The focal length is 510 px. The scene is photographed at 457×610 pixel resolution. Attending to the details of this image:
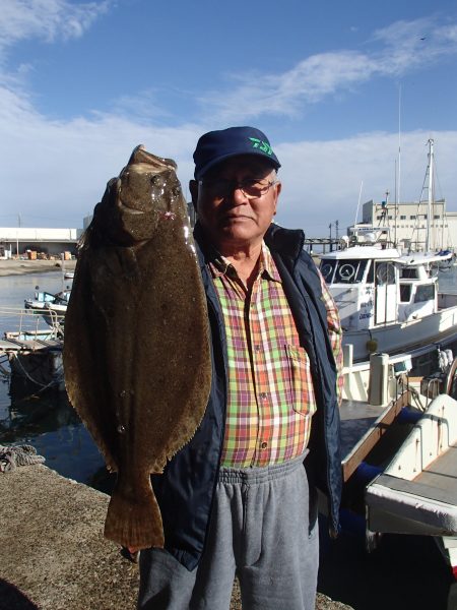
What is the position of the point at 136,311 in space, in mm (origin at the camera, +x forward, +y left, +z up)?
(1736, 314, -23)

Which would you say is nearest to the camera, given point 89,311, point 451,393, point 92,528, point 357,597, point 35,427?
point 89,311

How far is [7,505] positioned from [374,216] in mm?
21105

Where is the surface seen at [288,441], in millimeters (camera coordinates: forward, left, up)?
(2004, -238, -538)

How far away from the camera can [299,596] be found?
2047 millimetres

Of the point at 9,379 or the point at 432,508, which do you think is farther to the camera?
the point at 9,379

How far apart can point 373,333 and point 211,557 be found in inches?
409

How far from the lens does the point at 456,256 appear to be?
19.5m

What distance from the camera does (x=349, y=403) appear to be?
7.79 meters

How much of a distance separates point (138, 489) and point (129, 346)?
1.64 feet

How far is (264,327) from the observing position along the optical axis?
204 centimetres

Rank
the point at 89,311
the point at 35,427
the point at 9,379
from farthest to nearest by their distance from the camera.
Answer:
the point at 9,379 → the point at 35,427 → the point at 89,311

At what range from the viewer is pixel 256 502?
6.36 ft

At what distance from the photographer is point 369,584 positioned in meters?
5.91

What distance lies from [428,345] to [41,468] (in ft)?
33.5

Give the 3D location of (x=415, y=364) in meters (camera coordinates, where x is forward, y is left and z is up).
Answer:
(12.08, -4.45, -1.41)

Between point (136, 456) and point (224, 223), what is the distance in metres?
0.93

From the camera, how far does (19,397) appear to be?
632 inches

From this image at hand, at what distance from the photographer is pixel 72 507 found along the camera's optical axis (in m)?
4.08

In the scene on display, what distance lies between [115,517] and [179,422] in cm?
41

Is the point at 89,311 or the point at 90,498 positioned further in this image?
the point at 90,498

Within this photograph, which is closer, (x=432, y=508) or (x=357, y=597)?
(x=432, y=508)

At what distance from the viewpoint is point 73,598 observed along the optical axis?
121 inches
